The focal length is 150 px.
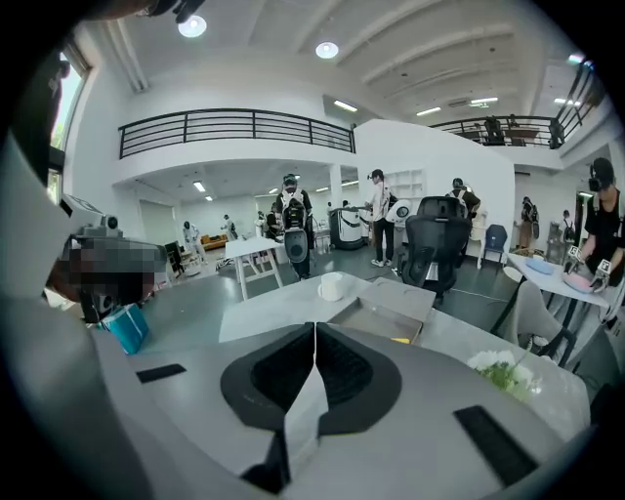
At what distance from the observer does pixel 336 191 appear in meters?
4.060

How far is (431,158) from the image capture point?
8.023 ft

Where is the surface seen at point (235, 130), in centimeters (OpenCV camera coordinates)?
(-174.5, -264.8, 247.9)

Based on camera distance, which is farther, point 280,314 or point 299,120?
point 299,120

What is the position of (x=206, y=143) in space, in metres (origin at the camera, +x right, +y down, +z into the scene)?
(-2.132, -2.112, 2.118)

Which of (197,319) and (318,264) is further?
(318,264)

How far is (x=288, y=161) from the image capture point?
325.3 centimetres

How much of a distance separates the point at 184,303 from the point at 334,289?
2.644 m

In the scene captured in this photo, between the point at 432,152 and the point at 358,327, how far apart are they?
3955 mm

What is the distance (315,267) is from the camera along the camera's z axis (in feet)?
9.604

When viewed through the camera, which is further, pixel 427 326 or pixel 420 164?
pixel 420 164

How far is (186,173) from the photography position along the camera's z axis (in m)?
2.804

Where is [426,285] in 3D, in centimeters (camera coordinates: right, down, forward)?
(95.5, 30.3, 107.4)

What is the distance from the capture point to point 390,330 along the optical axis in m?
0.382

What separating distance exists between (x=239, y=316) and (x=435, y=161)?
4112 millimetres

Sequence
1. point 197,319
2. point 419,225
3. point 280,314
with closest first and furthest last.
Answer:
point 280,314 → point 419,225 → point 197,319

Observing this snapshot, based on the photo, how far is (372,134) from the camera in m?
3.450

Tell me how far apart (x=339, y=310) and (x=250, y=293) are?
1995 mm

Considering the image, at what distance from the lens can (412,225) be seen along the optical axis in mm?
1008

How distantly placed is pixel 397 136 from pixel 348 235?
9.610 ft

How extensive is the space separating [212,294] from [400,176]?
470.3cm

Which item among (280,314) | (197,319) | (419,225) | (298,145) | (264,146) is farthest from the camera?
(298,145)

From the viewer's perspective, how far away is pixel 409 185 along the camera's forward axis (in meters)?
2.967
